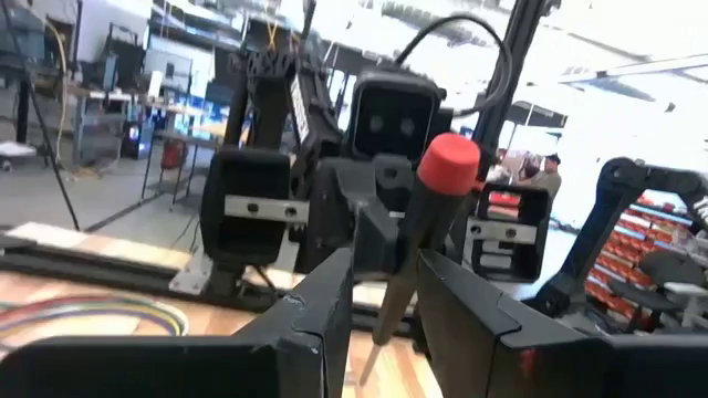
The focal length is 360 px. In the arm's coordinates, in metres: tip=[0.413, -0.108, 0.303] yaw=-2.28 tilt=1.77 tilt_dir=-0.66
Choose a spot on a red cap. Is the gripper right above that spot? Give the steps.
Red cap: at (448, 166)
Going straight down, the gripper lands at: (390, 264)
Offset right in the picture ≈ 0.004 m
Offset up in the picture ≈ -0.019 m, ignoring height (the point only appears above the landing spot because of the viewpoint)
Picture right, in the arm's axes = (cos(yaw), sin(yaw)) = (cos(-2.28), sin(-2.28)) = (-0.651, -0.759)
Picture up, in the arm's axes = (-sin(yaw), cos(yaw)) = (0.759, -0.651)
Move = offset right · picture right + offset up · picture up = 0.004 · (-0.651, -0.759) + (-0.019) · (0.759, -0.651) = (-0.017, 0.009) m
Target = tip + move = (0.413, -0.108) + (-0.017, 0.009) = (0.396, -0.099) m
Distance to move = √((-0.017)² + 0.009²) = 0.019 m
Lined up (within 0.02 m)? 0.019 < 0.02, so yes
